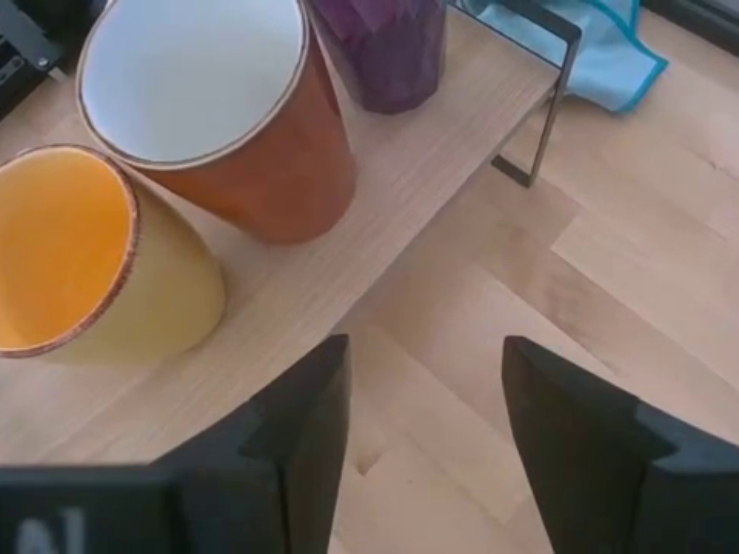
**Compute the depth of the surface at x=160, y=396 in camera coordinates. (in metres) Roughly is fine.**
0.28 m

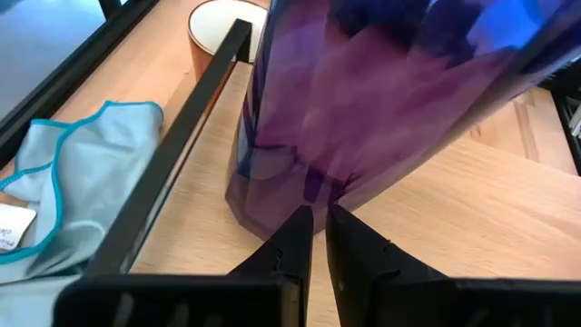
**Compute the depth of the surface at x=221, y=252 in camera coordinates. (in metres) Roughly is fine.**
0.15 m

